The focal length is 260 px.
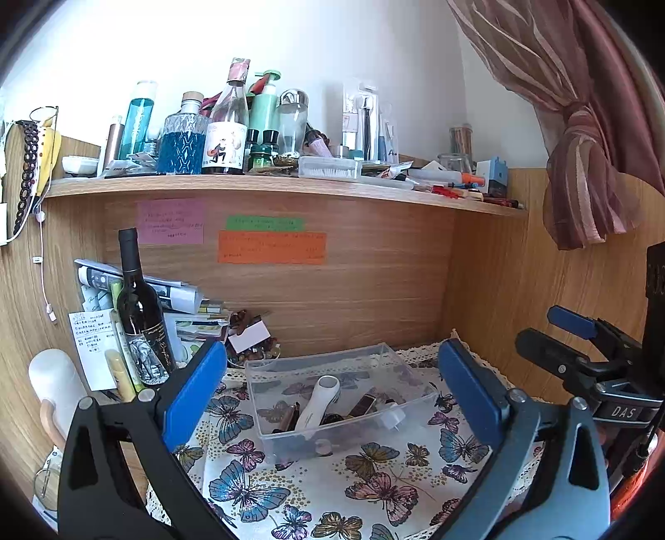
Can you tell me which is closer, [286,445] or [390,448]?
[286,445]

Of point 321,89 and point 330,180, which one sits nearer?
point 330,180

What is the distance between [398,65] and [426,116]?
5.79 inches

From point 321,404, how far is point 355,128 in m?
0.47

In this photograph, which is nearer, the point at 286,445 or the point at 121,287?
the point at 286,445

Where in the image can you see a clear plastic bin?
(341, 399)

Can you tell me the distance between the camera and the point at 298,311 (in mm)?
518

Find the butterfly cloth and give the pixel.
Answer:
(333, 490)

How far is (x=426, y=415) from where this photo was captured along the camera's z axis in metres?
0.35

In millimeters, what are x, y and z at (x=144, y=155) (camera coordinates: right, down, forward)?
(-226, -136, 222)

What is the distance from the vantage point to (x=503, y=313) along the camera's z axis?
1.354 ft

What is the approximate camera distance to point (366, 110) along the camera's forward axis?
405mm

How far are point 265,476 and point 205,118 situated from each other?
0.44 m

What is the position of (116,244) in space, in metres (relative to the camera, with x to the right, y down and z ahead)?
(-0.435, -0.048, 0.373)

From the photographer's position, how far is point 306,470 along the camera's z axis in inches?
9.77

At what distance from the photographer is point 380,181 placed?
27.5cm

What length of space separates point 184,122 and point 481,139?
619 mm

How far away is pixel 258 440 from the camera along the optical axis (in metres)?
0.28

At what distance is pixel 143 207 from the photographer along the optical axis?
376 millimetres
